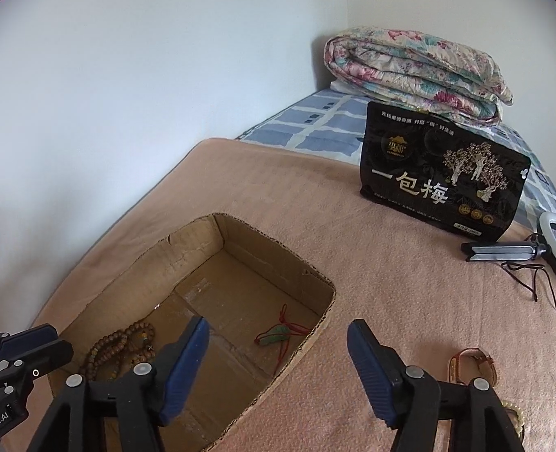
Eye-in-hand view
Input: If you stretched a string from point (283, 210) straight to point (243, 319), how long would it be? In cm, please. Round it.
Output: 17 centimetres
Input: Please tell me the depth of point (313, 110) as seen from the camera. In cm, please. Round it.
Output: 74 centimetres
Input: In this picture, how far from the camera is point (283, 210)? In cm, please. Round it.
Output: 36 centimetres
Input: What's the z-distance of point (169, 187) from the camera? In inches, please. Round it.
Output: 17 inches
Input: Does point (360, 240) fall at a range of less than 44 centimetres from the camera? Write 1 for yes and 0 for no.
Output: 1
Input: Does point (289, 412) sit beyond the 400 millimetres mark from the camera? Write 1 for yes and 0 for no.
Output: 0
